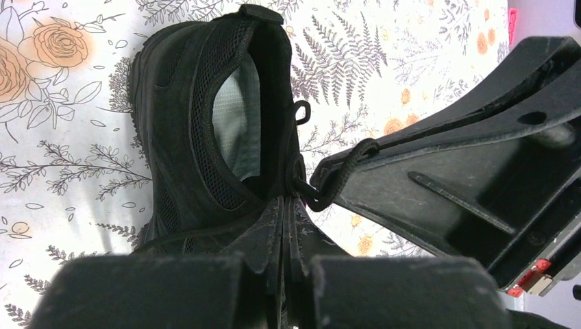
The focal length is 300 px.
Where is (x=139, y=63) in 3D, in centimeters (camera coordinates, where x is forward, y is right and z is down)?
(19.0, -9.9, -6.8)

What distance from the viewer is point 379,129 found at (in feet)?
1.166

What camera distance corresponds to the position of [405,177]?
0.114 m

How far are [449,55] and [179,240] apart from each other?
453 millimetres

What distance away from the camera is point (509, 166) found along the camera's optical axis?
0.384 ft

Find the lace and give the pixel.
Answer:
(340, 171)

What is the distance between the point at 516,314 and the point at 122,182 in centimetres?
48.4

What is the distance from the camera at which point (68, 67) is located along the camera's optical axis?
18.5 centimetres

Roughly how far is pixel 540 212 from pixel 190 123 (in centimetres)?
15.5

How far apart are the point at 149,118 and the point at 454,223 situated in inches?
6.50

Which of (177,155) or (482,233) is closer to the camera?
(482,233)

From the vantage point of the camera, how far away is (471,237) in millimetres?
126

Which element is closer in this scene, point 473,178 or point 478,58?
point 473,178

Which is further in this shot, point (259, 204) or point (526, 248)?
point (259, 204)

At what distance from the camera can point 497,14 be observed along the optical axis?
0.519 m

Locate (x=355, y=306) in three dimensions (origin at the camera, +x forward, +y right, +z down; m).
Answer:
(0.030, 0.007, 0.014)

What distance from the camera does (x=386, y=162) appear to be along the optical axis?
4.35 inches

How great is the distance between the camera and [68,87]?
186 mm
